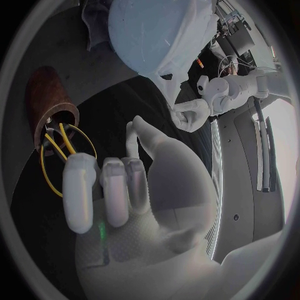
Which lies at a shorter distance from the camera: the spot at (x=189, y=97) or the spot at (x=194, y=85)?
the spot at (x=189, y=97)
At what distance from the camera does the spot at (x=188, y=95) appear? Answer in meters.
~1.43 m
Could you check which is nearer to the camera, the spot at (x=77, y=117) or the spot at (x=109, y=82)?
the spot at (x=77, y=117)
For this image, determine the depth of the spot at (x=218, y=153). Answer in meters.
~1.42 m
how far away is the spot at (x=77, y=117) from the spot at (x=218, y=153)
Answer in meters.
~2.09 m
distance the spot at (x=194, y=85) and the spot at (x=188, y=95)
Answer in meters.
~0.70 m
